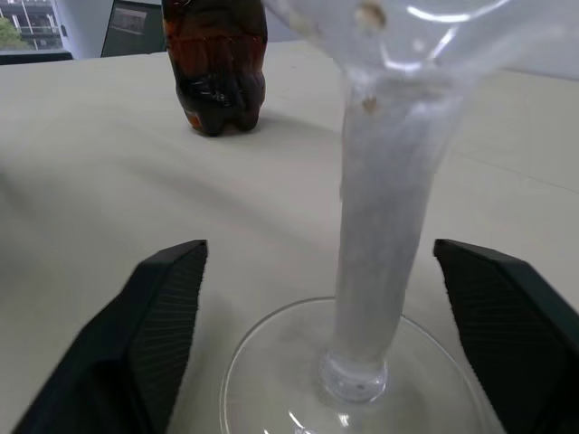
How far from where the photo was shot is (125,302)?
6.5 centimetres

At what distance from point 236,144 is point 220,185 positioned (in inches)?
2.78

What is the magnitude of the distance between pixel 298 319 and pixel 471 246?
2.41 inches

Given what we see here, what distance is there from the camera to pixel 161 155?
0.826 ft

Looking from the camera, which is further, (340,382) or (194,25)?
(194,25)

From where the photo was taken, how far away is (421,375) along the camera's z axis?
0.331 ft

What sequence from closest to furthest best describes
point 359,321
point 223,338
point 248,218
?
1. point 359,321
2. point 223,338
3. point 248,218

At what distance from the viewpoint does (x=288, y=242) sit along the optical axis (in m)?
0.161

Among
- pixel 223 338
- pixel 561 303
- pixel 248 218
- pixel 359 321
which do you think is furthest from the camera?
pixel 248 218

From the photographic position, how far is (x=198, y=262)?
0.094 m

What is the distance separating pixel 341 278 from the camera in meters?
0.083

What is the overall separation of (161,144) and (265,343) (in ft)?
0.670

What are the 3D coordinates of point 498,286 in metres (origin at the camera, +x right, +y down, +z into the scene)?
(0.043, 0.014, 0.072)

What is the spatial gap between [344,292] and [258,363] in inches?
1.68

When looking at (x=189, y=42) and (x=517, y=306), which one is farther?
(x=189, y=42)

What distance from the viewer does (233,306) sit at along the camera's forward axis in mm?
127

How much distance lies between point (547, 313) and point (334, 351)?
0.058m

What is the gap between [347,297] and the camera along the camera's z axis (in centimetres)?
8.4

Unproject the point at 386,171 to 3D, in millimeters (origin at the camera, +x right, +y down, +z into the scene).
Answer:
(19, -8, 66)

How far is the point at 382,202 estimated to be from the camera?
0.069 metres

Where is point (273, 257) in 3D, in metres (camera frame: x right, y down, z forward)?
(-0.005, 0.017, 0.150)

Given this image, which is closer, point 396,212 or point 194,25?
point 396,212

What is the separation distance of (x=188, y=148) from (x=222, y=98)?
0.045 m
